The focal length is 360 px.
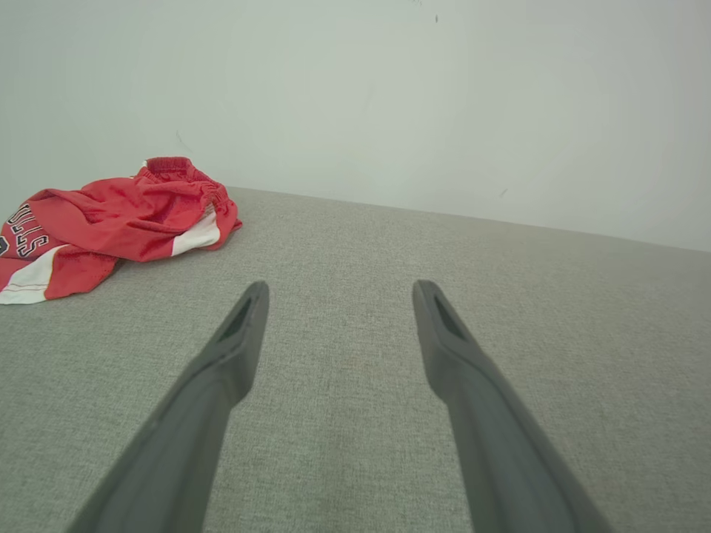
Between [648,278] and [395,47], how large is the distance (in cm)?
46.6

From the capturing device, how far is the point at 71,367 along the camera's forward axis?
20.6cm

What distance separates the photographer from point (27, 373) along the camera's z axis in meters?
0.199

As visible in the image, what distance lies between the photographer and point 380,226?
41.6 centimetres

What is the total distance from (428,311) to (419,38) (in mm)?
592

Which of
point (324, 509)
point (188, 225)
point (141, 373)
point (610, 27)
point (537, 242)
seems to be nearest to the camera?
point (324, 509)

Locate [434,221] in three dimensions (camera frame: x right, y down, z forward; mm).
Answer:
(101, -57, 464)

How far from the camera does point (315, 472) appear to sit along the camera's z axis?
17.8cm

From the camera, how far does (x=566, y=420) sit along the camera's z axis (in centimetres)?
22.1

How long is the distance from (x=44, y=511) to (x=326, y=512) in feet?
0.436

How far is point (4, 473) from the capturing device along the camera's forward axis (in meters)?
0.156

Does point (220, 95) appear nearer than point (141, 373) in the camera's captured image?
No

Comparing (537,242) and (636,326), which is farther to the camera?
(537,242)

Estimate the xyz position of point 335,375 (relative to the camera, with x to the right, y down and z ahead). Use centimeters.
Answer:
(-1.3, 6.9, 22.3)

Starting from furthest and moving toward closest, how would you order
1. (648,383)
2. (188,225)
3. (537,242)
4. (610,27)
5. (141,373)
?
1. (610,27)
2. (537,242)
3. (188,225)
4. (648,383)
5. (141,373)

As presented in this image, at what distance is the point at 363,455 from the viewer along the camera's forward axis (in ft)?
0.615

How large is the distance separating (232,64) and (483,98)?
1.336 feet

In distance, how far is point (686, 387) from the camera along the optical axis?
25.3 centimetres

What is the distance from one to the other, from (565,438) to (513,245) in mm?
249

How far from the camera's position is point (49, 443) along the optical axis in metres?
0.170

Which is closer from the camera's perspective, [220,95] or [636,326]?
[636,326]

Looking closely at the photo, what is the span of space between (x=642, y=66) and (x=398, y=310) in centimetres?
61.4

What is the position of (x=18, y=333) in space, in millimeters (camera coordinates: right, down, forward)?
(-229, 45, 223)
